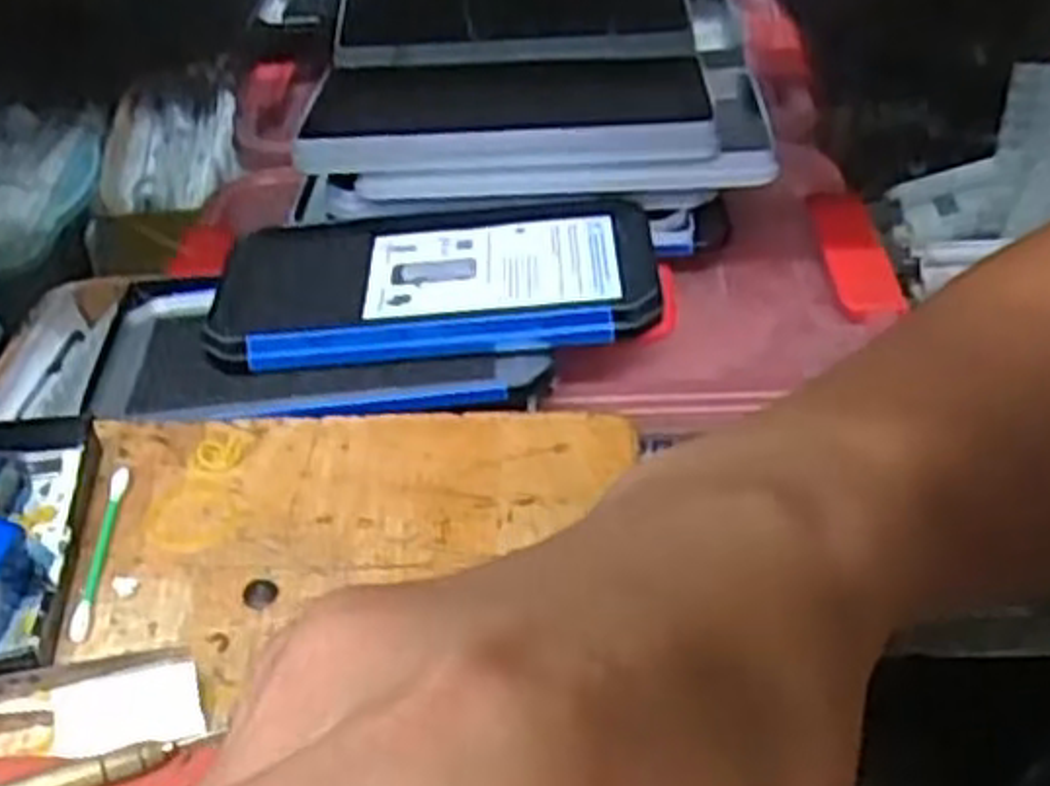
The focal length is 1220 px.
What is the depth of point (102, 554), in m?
0.389
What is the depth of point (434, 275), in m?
0.491
